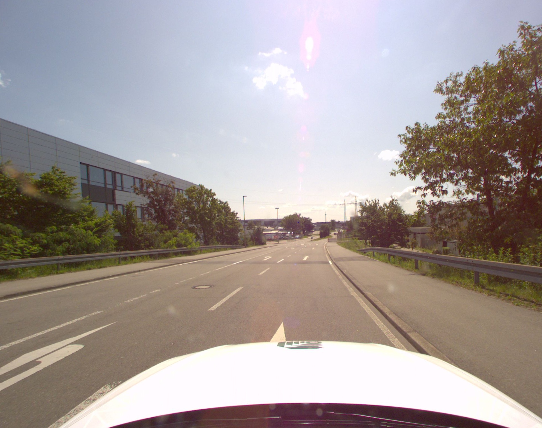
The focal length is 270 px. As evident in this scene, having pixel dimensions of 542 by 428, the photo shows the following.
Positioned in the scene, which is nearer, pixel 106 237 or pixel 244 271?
pixel 244 271

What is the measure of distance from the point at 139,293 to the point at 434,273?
925 cm

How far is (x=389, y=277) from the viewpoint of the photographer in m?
8.62

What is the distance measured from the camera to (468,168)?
11712 mm

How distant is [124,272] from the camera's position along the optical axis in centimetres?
1290

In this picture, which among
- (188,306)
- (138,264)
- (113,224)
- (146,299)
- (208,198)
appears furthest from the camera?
(208,198)

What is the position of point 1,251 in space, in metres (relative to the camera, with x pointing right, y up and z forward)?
(-10.37, -1.52, 11.57)

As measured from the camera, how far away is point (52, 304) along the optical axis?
6969 mm

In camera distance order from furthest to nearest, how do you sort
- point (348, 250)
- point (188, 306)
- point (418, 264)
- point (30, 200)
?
1. point (348, 250)
2. point (30, 200)
3. point (418, 264)
4. point (188, 306)

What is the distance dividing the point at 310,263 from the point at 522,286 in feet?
37.1

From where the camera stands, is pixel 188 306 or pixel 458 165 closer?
pixel 188 306

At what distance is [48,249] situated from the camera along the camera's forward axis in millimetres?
13511

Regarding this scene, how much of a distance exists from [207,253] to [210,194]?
31.4 feet

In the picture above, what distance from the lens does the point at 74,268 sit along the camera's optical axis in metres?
14.1

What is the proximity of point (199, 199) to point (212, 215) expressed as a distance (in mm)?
2671

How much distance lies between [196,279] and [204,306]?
438 cm

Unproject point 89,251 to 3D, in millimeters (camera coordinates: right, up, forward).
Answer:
(-10918, -2310, 17577)

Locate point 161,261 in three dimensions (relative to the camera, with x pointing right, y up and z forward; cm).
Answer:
(-719, -321, 1872)

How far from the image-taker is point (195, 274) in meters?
12.4

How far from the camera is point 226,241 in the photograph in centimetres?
4397

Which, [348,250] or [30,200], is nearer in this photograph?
[30,200]

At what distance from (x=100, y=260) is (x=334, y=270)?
1300cm

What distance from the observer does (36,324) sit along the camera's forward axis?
532 centimetres
